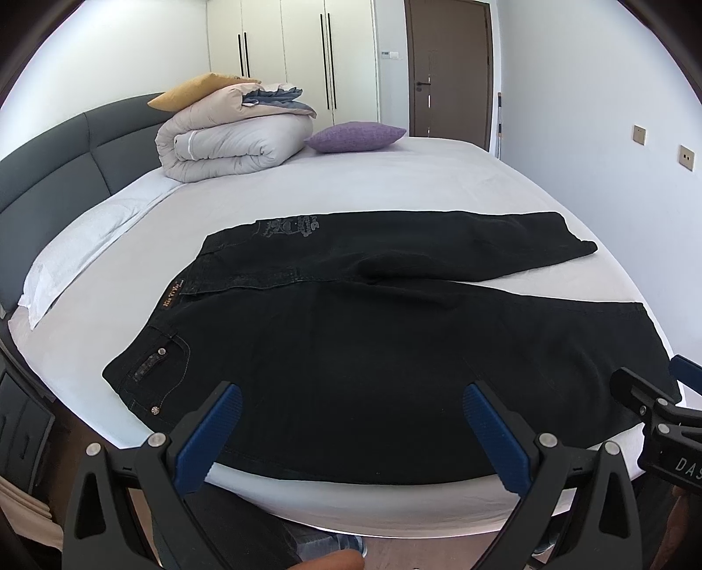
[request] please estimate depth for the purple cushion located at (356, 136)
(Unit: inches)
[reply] 41.0 in
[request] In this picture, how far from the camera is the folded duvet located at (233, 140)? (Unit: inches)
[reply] 35.2 in
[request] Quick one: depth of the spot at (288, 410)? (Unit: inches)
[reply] 8.8 in
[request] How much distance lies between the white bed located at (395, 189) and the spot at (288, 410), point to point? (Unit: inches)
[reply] 23.8 in
